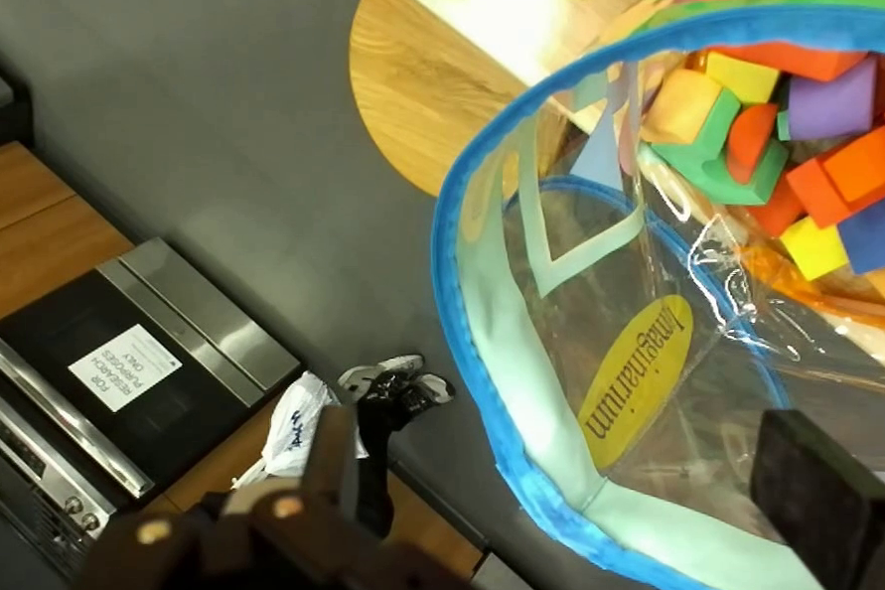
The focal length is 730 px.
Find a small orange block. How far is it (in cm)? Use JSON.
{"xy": [756, 119], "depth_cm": 40.8}
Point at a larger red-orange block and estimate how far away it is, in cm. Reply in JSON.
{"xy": [871, 169], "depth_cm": 36.2}
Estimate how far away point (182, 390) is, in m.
2.495
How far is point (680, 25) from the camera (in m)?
0.189
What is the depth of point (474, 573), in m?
2.641
